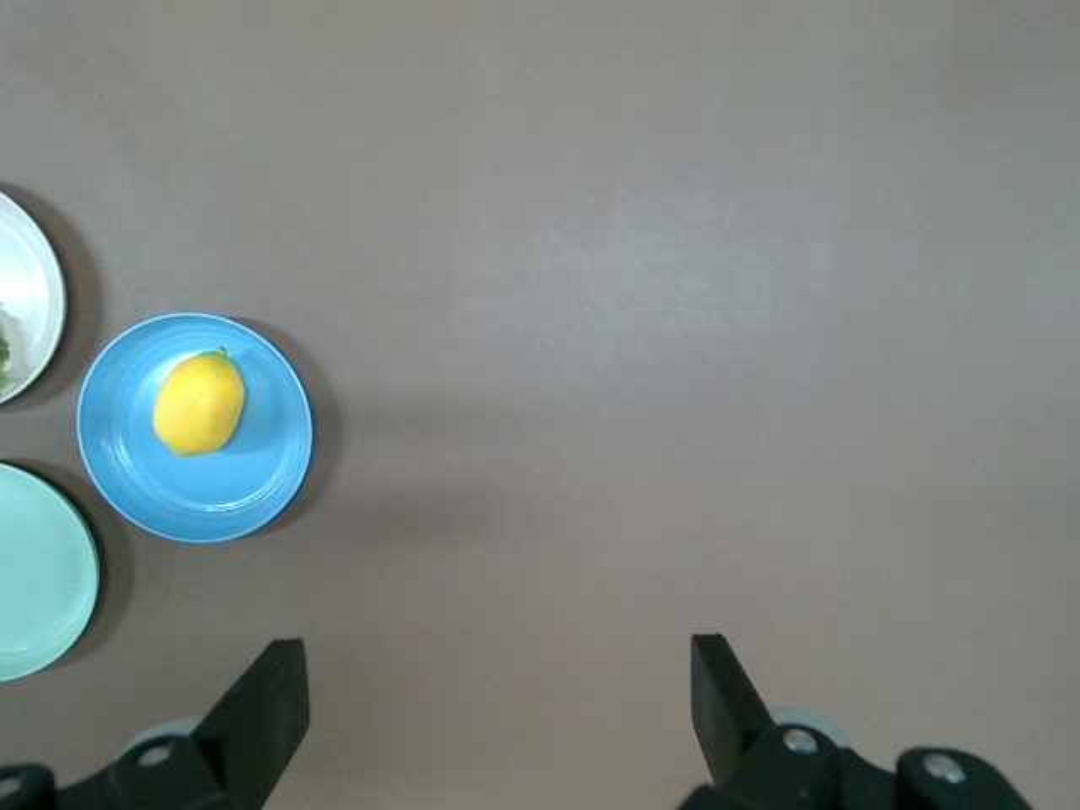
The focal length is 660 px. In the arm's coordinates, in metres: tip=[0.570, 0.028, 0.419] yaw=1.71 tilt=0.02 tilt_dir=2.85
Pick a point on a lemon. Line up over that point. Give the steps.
Lemon: at (199, 397)
Going straight down, the gripper lands at: (524, 427)
Error right in the image: about -0.256 m
Error up in the image: about 0.036 m
Image right, in the arm's axes = (cos(yaw), sin(yaw)) = (cos(1.71), sin(1.71)) = (-0.139, 0.990)
Image up, in the arm's axes = (-sin(yaw), cos(yaw)) = (-0.990, -0.139)
Move = error right * image right + error up * image up = -0.256 * (-0.139, 0.990) + 0.036 * (-0.990, -0.139) = (0.000, -0.258) m
Goal = tip + move = (0.570, 0.028) + (0.000, -0.258) = (0.570, -0.230) m
Length of the move = sqrt(0.000^2 + (-0.258)^2) = 0.258 m
Lined up before moving (within 0.02 m)? 0.258 >= 0.02, so no
